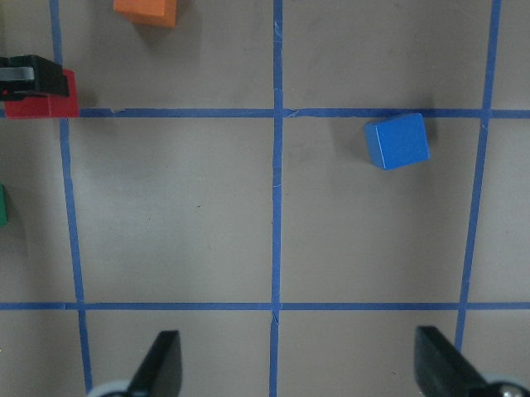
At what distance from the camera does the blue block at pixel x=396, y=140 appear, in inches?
about 16 in
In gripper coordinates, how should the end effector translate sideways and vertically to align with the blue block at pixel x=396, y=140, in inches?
5 in to the right / 4 in up
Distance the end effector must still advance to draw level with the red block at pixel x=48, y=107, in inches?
about 10 in
